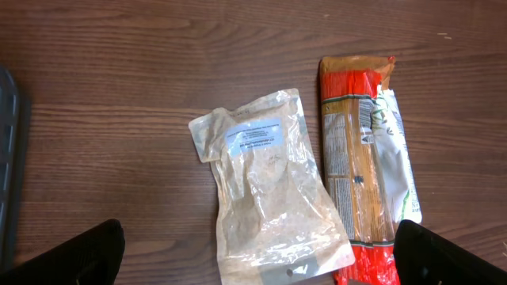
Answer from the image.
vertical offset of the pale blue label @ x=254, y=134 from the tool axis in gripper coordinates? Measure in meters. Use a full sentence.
The gripper's vertical error to the pale blue label @ x=254, y=134, expressed in its own frame, is 0.055 m down.
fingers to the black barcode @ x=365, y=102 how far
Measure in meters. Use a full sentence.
The black barcode @ x=365, y=102 lies roughly 0.269 m from the fingertips.
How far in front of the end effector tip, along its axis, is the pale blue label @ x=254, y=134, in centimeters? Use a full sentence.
The pale blue label @ x=254, y=134 lies ahead of the gripper tips, along the gripper axis, by 21.1 cm.
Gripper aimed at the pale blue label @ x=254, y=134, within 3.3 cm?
No.
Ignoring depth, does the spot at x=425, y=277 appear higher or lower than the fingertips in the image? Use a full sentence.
In the image, the spot at x=425, y=277 appears lower than the fingertips.
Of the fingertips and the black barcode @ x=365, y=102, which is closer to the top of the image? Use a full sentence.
The black barcode @ x=365, y=102 is nearer the top of the image than the fingertips.
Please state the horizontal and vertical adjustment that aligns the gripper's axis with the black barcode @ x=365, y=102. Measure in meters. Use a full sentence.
In gripper coordinates, pointing the fingers straight at the black barcode @ x=365, y=102 calls for a shift of 0.135 m right and 0.021 m down.
